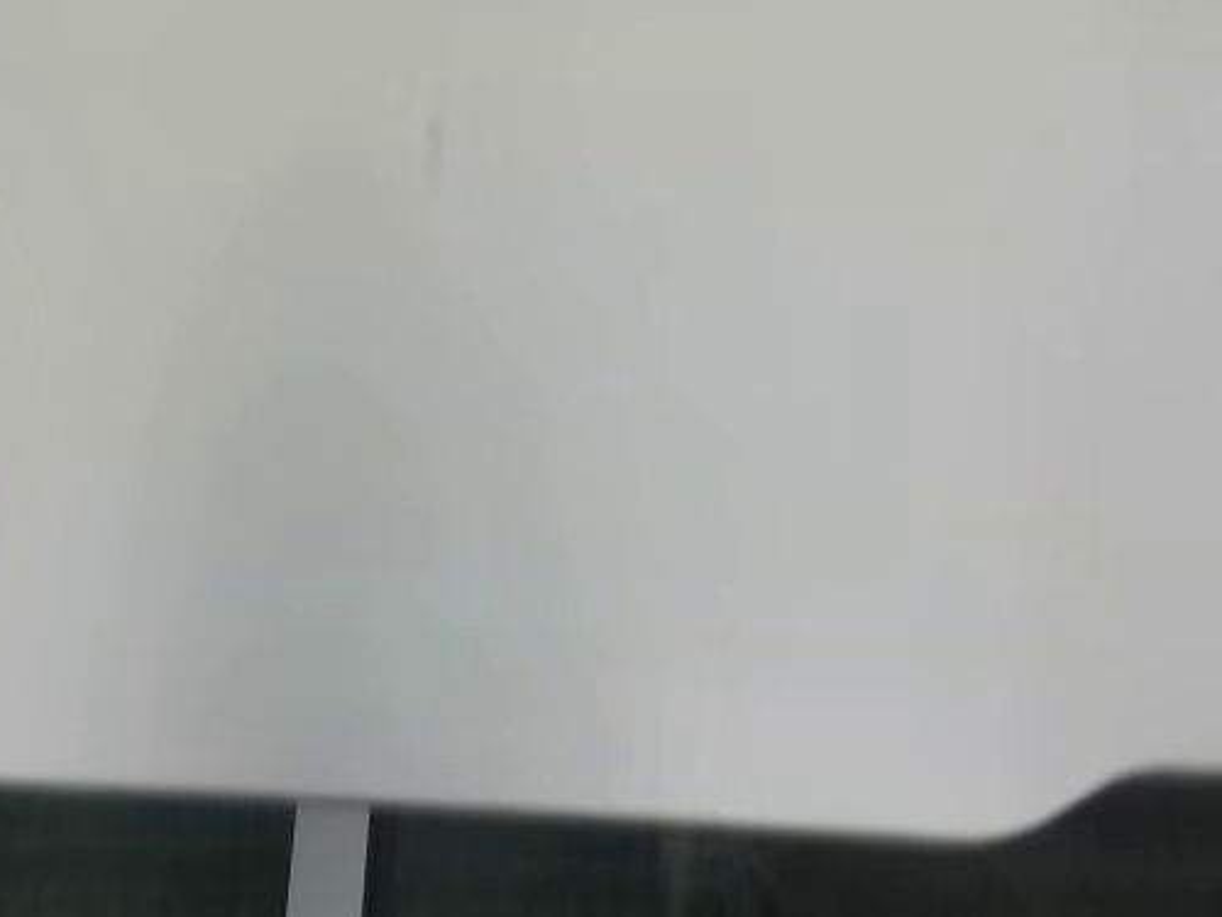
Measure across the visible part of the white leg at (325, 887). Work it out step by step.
Real span ≈ 6.1 cm
Opposite edges: (290, 886), (363, 890)
Span in the image = sqrt((363 - 290)^2 + (890 - 886)^2) = 73 px
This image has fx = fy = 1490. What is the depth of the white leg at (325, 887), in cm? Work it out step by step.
Depth = focal length * real span / span in the image = 1490 * 6.1 / 73 = 124.5 cm
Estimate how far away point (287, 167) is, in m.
0.53
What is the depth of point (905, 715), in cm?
47.2
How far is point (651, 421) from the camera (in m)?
0.50
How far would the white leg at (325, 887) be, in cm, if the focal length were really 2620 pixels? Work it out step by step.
Depth = focal length * real span / span in the image = 2620 * 6.1 / 73 = 218.9 cm
